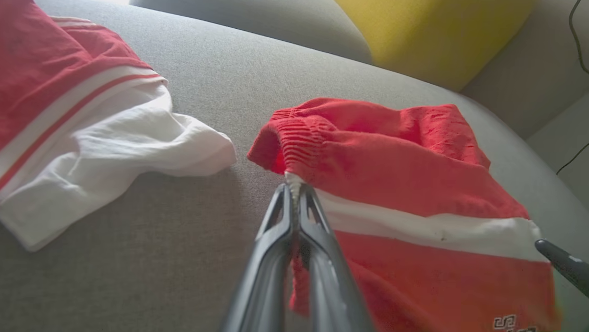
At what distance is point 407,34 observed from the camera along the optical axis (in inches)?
24.31

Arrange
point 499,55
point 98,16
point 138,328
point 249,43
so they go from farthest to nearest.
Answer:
1. point 499,55
2. point 249,43
3. point 98,16
4. point 138,328

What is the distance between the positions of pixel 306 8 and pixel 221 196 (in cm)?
60.8

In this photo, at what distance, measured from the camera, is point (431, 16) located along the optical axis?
57.7 cm

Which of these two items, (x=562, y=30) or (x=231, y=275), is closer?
(x=231, y=275)

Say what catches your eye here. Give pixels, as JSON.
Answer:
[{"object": "red shorts", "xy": [403, 180]}]

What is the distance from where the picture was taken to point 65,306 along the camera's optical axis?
11.4 cm

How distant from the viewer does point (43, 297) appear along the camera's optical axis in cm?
11.2

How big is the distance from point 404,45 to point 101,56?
666mm

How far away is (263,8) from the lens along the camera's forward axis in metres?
0.534

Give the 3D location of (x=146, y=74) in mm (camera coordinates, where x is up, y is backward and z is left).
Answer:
(72, -194, 116)

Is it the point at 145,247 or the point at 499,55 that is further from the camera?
the point at 499,55

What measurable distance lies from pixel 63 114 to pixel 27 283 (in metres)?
0.092

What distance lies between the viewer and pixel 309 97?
0.290 metres

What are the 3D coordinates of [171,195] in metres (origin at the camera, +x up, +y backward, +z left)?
(-0.018, -0.161, 0.078)

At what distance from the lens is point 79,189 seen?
0.126 meters

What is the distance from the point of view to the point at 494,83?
0.699 m

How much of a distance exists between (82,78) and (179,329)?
0.525 ft
